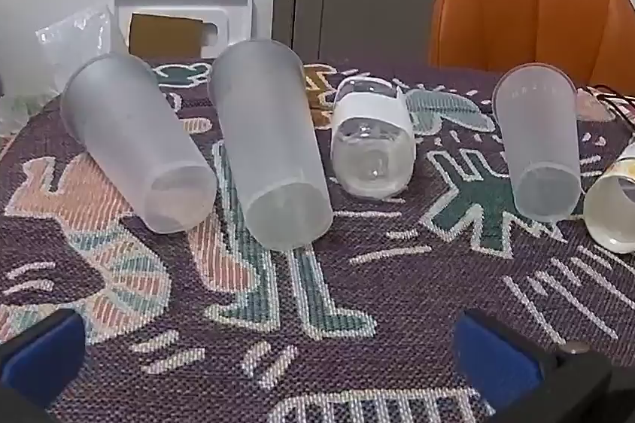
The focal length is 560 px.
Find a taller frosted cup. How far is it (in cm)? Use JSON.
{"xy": [272, 145], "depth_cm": 36.3}
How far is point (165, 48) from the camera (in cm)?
176.1
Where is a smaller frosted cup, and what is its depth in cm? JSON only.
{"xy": [539, 153], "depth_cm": 39.1}
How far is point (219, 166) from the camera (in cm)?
44.2
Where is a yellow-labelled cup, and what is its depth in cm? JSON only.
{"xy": [630, 198], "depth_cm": 34.8}
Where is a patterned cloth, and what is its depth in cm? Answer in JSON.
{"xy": [280, 296], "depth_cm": 32.5}
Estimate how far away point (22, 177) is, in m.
0.417
